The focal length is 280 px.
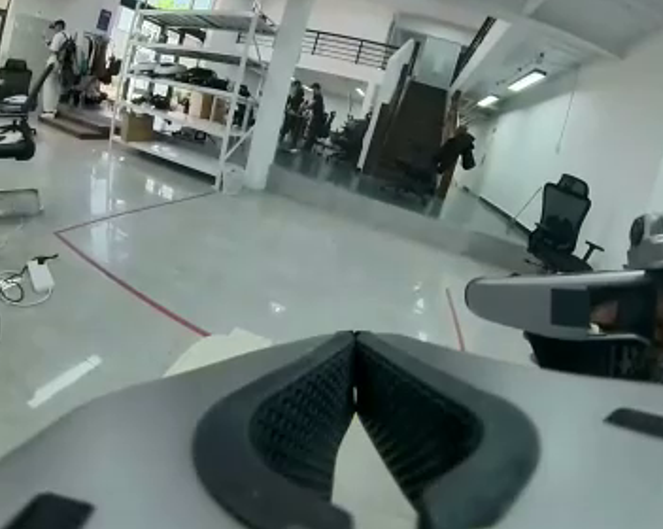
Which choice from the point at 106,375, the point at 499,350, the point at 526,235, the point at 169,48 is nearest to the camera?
the point at 106,375

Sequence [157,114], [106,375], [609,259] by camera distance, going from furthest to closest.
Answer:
[157,114] → [609,259] → [106,375]

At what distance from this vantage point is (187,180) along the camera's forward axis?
2829mm

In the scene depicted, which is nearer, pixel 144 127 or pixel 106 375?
pixel 106 375

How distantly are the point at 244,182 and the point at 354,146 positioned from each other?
257.8 centimetres

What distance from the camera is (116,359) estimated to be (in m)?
0.92

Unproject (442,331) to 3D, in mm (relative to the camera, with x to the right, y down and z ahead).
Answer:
(637, 407, 1614)

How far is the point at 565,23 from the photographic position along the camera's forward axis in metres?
1.67

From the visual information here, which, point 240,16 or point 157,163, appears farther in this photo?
point 157,163

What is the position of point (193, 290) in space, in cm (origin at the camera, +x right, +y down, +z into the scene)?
(-69.0, 14.6, 139.4)

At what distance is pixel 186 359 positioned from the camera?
0.59 m

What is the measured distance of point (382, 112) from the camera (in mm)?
4187

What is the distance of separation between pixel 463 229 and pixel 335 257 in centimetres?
160.7

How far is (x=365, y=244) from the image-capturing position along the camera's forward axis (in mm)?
2541

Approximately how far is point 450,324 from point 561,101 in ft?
12.41

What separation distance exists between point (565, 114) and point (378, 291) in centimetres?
365.9

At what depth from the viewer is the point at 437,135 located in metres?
5.58

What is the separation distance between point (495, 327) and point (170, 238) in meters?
2.19

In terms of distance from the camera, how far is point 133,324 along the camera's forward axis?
1080 mm

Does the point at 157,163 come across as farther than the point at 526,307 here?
Yes

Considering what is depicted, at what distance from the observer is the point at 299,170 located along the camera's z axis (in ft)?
11.06

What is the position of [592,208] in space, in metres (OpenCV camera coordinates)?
(2.635, -0.429, 2.211)

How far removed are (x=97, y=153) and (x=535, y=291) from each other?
13.447ft
